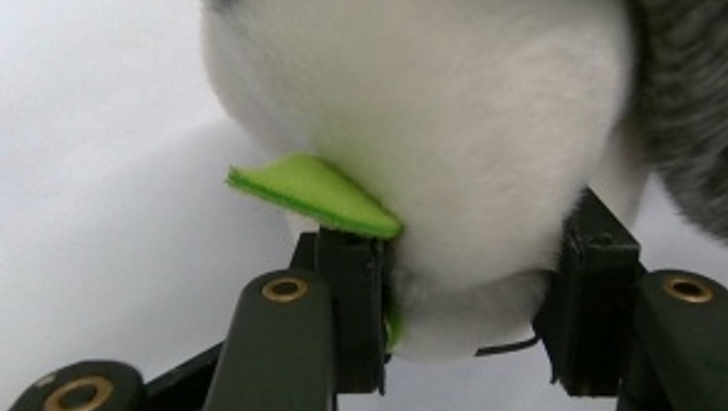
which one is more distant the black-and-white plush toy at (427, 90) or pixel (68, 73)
pixel (68, 73)
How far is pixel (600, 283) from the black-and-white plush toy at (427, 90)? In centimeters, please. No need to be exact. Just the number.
4
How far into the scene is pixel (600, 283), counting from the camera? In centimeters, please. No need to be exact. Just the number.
8
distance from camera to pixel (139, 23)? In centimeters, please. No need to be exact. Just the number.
19
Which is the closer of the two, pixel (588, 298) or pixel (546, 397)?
pixel (588, 298)
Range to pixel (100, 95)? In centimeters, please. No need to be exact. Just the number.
18
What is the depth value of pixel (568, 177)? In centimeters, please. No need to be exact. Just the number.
8
